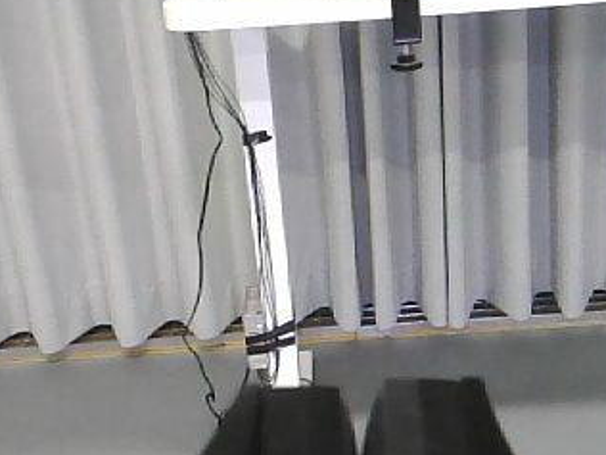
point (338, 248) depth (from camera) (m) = 1.90
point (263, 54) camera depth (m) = 1.29
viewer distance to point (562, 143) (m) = 1.80
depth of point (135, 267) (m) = 1.96
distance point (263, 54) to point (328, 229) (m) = 0.66
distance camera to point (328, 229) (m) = 1.89
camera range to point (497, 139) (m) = 1.81
